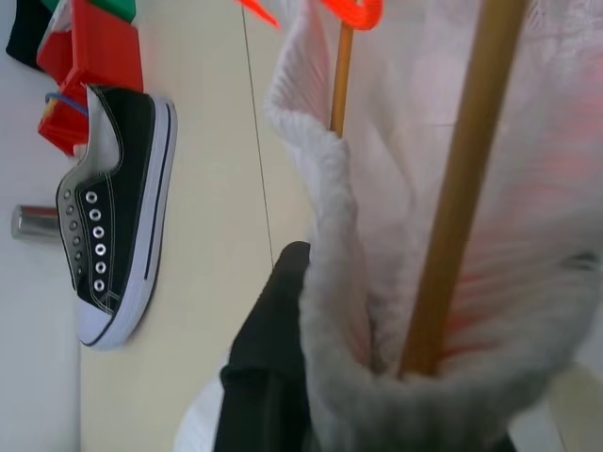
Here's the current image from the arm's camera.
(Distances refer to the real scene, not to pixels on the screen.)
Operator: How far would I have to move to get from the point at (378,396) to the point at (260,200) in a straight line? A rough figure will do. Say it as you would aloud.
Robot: Twenty-two centimetres
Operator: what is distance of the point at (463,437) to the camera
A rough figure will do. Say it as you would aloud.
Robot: Six centimetres
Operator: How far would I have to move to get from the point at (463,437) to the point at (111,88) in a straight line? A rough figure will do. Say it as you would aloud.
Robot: Thirty-nine centimetres
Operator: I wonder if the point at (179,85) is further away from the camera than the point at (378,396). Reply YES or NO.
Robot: YES
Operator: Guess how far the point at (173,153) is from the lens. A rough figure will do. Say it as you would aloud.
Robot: Thirty-eight centimetres
